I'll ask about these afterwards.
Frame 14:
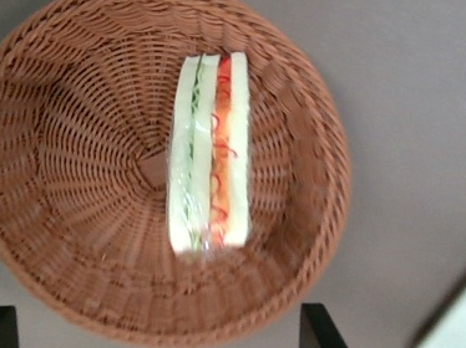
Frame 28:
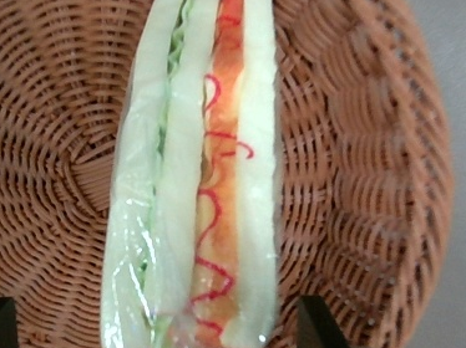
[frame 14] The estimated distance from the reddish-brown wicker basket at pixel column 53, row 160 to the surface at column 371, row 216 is 274 mm.
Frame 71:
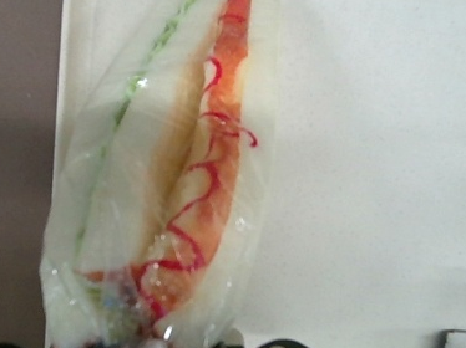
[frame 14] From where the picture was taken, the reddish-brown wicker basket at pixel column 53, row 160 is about 404 mm away.
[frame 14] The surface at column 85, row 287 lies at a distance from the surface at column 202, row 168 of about 191 mm.
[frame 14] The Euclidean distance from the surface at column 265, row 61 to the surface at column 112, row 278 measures 235 mm.
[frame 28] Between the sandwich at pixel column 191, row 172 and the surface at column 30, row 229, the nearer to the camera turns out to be the sandwich at pixel column 191, row 172.
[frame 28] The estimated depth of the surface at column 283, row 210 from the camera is 230 mm.
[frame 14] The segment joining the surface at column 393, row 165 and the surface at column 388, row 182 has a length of 14 mm.
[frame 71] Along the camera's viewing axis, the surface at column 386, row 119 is 216 mm out.
